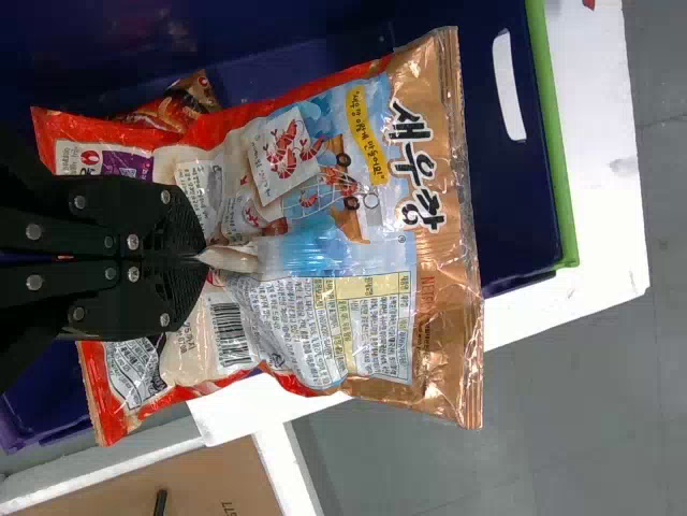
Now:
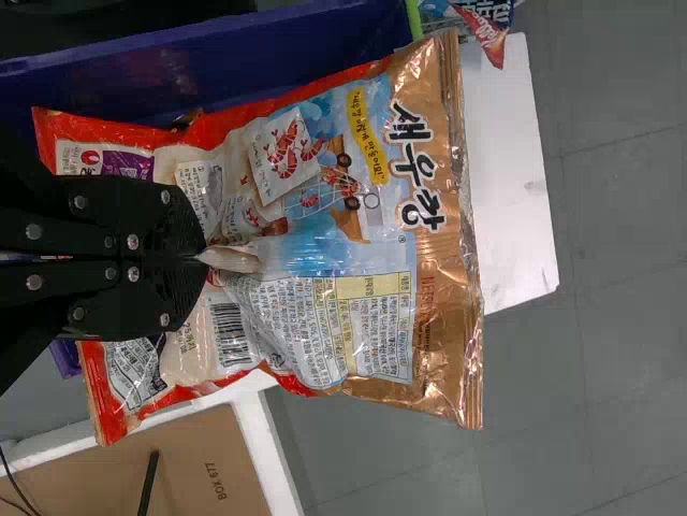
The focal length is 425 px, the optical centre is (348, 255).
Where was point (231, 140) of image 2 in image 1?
moved
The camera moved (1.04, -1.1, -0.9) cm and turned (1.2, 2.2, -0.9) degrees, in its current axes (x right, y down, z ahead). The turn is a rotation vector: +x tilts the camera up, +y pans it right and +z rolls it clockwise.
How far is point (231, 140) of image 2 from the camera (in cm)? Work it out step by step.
In image 1: it moved, so can't triangulate
Depth by eye ≈ 19.6 cm
